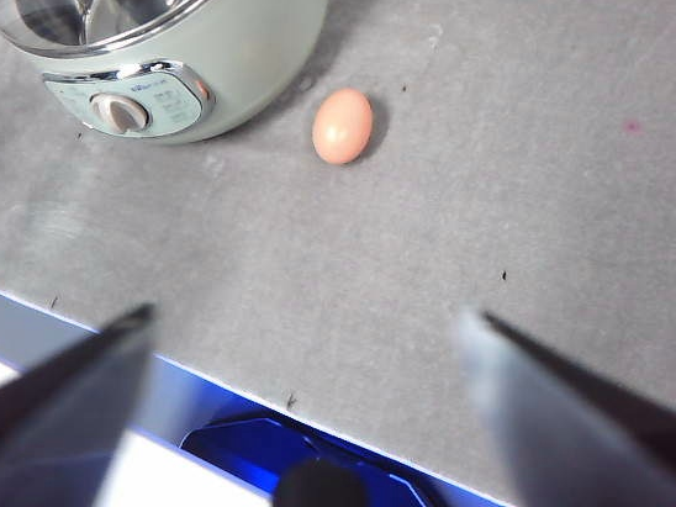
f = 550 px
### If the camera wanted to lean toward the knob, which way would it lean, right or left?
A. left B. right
A. left

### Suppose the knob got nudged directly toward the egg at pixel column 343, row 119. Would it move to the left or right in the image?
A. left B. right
B. right

